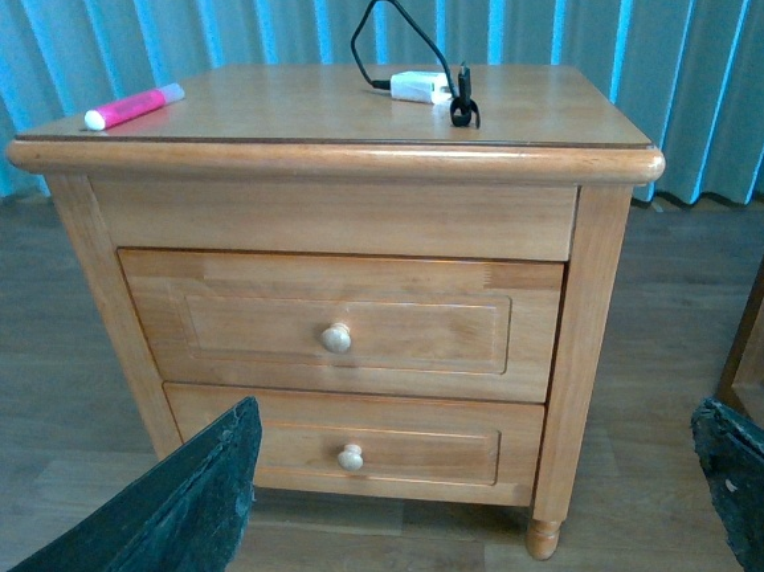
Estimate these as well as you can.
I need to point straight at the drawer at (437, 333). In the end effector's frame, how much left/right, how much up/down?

right by 0.2 centimeters and down by 18.7 centimeters

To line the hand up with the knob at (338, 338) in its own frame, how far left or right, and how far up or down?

left by 8.2 centimeters and down by 18.5 centimeters

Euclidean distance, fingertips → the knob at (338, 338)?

around 35.3 centimeters

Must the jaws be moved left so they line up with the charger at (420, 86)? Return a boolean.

true

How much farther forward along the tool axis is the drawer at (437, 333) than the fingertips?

around 29.9 centimeters

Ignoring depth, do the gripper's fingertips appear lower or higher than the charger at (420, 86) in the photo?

lower

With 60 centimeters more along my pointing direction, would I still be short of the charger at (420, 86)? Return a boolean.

false

